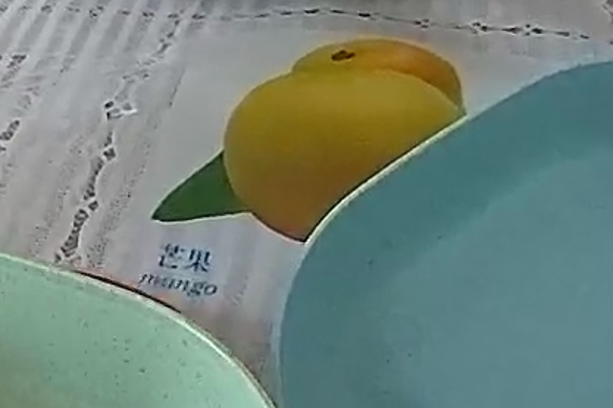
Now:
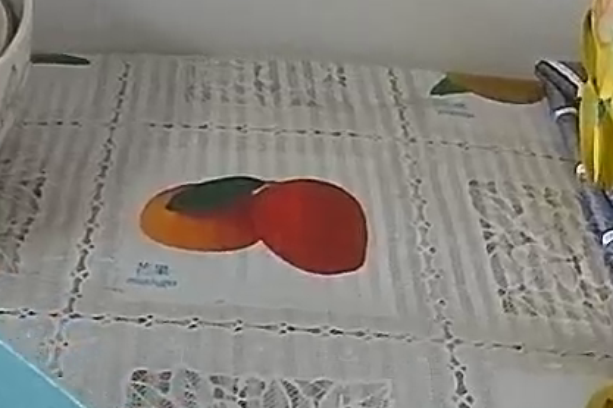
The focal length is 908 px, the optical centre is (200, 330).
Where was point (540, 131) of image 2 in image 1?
out of view
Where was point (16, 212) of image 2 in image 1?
out of view
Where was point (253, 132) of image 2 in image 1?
out of view
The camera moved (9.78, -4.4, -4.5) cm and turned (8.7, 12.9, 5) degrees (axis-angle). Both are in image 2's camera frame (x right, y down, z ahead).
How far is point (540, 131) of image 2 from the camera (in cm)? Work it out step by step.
Same point in image 1: out of view, so can't triangulate
Depth by eye ≈ 38.4 cm
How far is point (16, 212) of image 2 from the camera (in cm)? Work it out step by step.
Same point in image 1: out of view, so can't triangulate
Depth by eye ≈ 33.7 cm
